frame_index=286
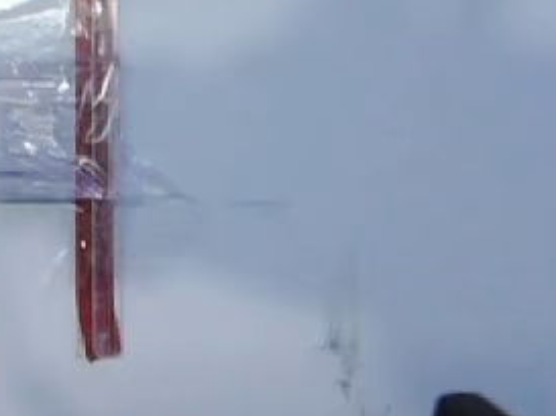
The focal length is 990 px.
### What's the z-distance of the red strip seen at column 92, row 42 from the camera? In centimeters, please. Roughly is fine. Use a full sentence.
The red strip seen at column 92, row 42 has a depth from the camera of 27 centimetres.

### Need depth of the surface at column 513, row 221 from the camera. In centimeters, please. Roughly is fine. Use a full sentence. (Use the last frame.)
From where the picture was taken, the surface at column 513, row 221 is about 30 centimetres away.

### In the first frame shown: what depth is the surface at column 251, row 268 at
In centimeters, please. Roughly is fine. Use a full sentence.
The camera is separated from the surface at column 251, row 268 by 28 centimetres.

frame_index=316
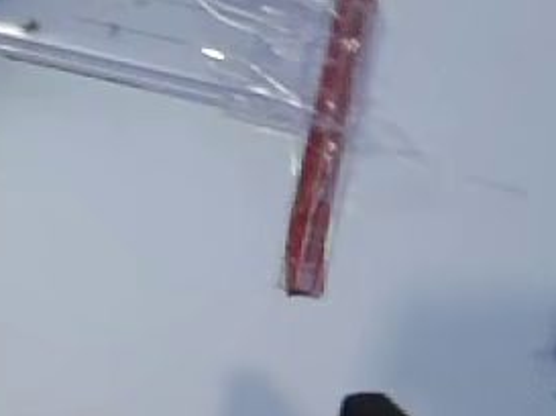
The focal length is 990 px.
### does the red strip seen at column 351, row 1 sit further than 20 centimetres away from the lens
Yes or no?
Yes

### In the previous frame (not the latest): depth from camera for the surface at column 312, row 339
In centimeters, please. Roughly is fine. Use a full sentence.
The z-distance from the camera to the surface at column 312, row 339 is 29 centimetres.

